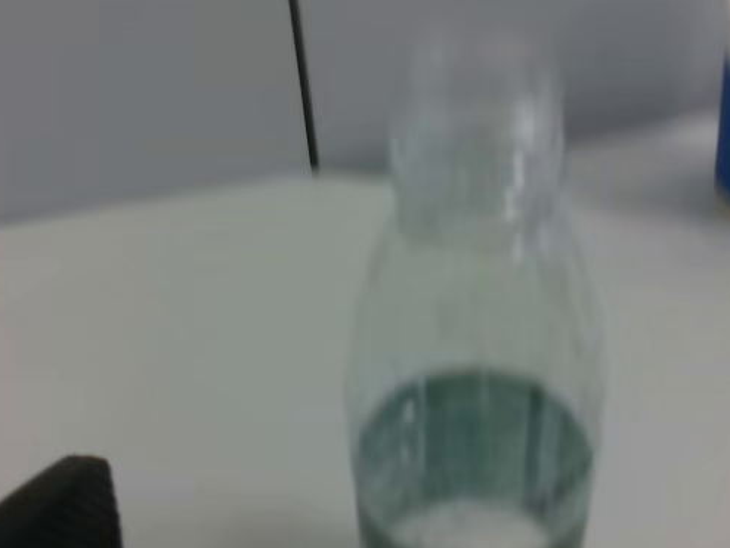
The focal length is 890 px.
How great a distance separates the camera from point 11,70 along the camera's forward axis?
39.8 centimetres

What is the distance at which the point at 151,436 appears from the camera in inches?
11.95

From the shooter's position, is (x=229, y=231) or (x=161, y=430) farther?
(x=229, y=231)

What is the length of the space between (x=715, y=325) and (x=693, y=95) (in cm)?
22.0

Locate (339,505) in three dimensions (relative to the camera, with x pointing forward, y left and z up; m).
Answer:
(0.272, 0.008, -0.071)

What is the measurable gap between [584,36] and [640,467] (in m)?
0.273

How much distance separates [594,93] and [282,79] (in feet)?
0.572

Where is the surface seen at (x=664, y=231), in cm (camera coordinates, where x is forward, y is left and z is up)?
(40.2, -13.4, 1.9)

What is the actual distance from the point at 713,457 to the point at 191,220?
0.259 m

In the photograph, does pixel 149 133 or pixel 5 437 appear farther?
pixel 149 133

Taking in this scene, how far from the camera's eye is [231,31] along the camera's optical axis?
41.7cm

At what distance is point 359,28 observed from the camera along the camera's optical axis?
1.426 ft

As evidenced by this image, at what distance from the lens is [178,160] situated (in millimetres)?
444

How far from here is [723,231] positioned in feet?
1.312

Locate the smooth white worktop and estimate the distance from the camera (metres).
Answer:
[132,321], 0.361 metres

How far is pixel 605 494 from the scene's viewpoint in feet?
0.871

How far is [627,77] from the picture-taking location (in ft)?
1.624

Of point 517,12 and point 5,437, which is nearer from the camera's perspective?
point 5,437

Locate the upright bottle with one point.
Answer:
(478, 439)
